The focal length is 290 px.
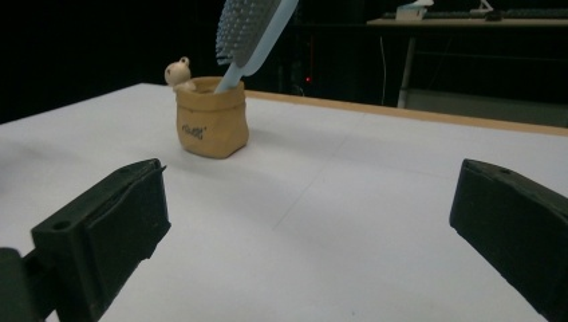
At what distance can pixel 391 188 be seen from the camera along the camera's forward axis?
270mm

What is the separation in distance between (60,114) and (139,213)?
1.794ft

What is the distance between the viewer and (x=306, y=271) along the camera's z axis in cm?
19.2

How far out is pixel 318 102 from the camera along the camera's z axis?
1.794 ft

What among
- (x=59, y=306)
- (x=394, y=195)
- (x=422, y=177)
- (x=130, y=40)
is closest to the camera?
(x=59, y=306)

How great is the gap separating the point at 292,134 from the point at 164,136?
17.7cm

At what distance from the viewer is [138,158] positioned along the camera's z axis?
0.341 metres

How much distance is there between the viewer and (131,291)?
0.182m

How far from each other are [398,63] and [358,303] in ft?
5.396

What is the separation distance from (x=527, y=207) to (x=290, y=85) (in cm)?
200.2

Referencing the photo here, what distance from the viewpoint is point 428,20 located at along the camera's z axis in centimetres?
116.0

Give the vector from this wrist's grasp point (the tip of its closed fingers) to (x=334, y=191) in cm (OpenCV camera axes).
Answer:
(3.8, 2.2, 15.8)

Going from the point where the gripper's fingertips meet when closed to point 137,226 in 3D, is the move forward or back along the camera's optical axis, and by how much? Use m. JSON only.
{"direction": "back", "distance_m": 0.037}

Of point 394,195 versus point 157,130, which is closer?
point 394,195

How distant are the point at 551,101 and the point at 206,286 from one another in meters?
1.792

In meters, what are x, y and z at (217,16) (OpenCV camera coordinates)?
(-0.327, -0.716, 1.441)

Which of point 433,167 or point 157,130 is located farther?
point 157,130

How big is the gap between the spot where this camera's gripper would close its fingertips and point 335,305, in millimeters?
99

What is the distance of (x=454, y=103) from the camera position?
1.541 metres

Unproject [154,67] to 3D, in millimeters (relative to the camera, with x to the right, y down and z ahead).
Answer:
(-650, -470, 1464)

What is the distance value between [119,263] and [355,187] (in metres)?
0.233

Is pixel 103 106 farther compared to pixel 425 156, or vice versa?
pixel 103 106

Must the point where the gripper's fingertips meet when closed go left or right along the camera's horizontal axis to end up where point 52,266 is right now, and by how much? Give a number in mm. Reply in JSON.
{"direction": "left", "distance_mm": 53}

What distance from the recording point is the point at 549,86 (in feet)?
4.417

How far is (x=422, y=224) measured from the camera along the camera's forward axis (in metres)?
0.227

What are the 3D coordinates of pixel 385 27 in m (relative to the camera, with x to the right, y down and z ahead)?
(0.360, -0.471, 1.024)

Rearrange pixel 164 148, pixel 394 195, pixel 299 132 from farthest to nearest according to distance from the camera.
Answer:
1. pixel 299 132
2. pixel 164 148
3. pixel 394 195
